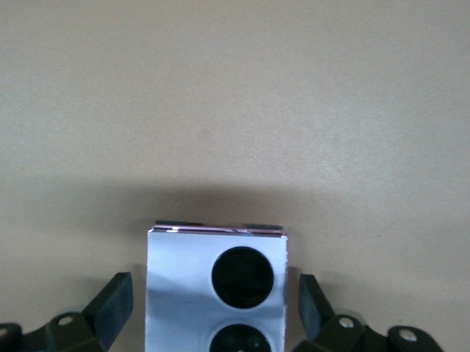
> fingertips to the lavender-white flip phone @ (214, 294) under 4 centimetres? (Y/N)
Y
